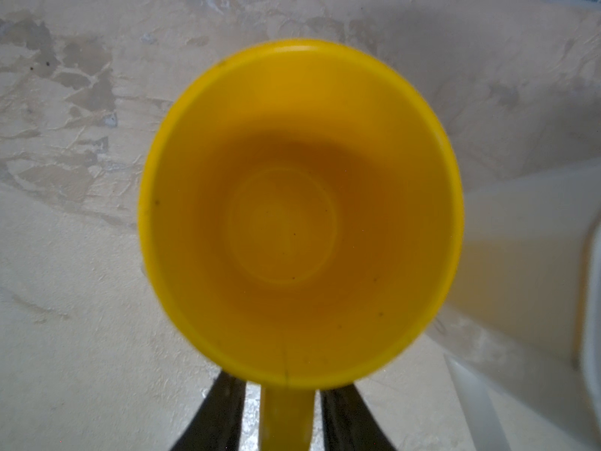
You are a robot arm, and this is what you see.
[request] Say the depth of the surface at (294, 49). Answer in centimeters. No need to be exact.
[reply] 7
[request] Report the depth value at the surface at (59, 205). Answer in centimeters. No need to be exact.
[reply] 14
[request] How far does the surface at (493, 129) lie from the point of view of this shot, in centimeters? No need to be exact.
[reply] 18
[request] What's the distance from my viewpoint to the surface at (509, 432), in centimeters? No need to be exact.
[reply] 18
